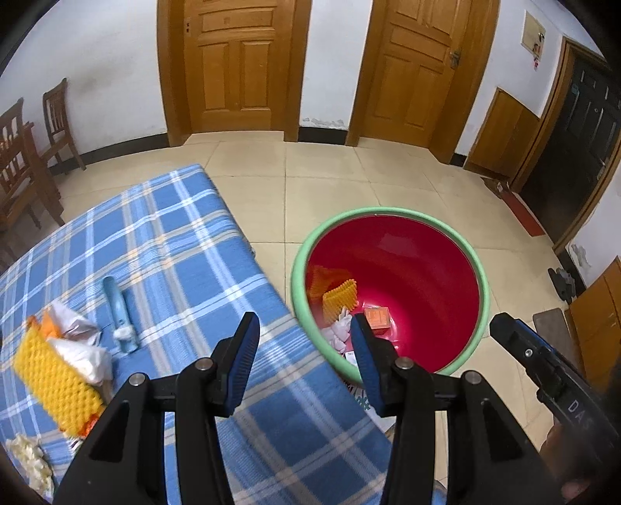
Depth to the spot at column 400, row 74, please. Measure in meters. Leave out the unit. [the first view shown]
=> 1.312
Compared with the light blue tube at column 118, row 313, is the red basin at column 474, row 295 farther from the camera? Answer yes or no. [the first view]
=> Yes
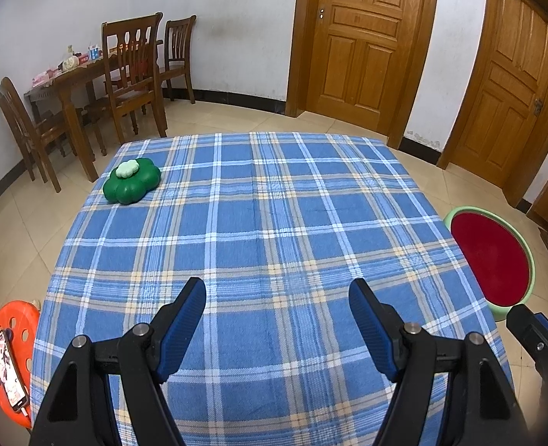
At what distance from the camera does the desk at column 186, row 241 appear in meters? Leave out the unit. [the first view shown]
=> 0.231
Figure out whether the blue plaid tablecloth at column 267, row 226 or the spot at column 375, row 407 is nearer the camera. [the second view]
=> spot at column 375, row 407
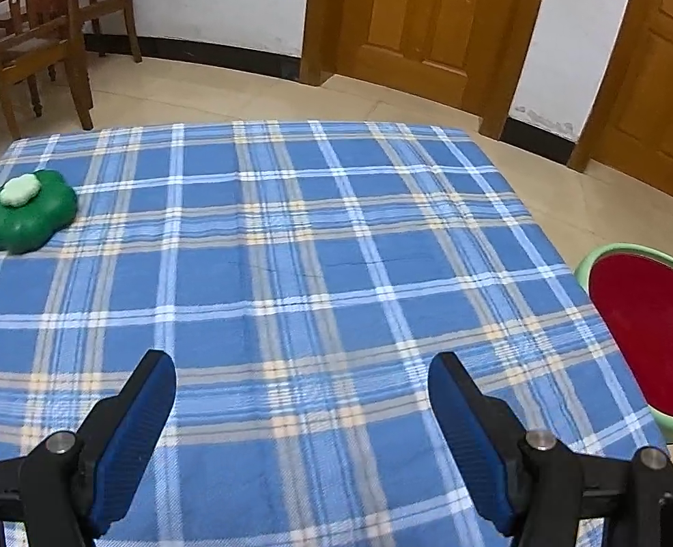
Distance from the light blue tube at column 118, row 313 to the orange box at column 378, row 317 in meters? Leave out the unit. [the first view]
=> 0.417
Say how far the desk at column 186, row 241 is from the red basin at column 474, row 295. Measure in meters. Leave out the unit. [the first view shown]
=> 0.350
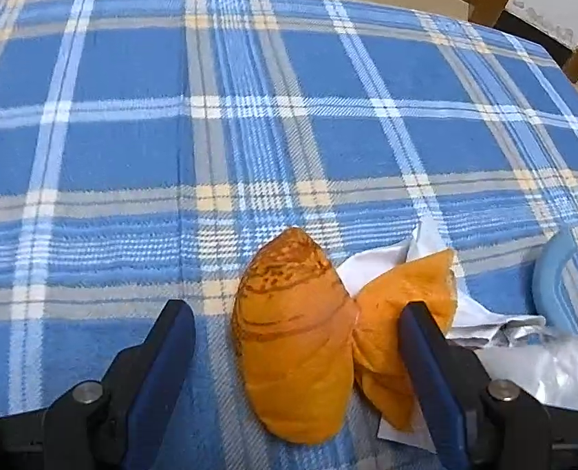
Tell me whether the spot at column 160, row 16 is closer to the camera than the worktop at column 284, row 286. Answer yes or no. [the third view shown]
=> No
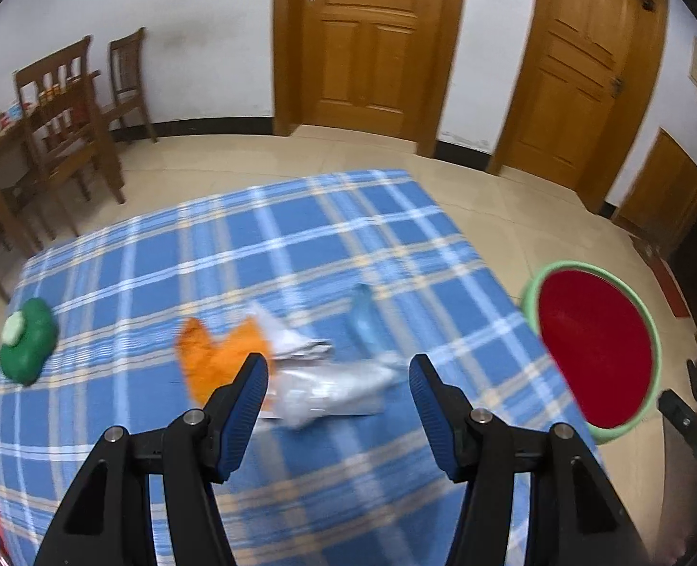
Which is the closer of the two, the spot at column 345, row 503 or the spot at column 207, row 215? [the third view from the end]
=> spot at column 345, row 503
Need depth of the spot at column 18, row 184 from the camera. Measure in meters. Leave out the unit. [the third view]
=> 0.268
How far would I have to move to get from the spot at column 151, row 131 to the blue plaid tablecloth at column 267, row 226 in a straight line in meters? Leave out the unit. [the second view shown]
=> 1.828
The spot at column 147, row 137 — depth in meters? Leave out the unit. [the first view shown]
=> 1.356
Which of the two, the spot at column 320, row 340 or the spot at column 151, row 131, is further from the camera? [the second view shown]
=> spot at column 151, row 131
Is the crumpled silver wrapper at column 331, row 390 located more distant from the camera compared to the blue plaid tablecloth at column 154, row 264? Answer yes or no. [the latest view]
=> No
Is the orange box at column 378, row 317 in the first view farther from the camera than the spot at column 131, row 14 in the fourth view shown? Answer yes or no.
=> Yes
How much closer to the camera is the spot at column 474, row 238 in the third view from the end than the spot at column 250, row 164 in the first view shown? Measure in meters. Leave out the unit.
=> 0.987
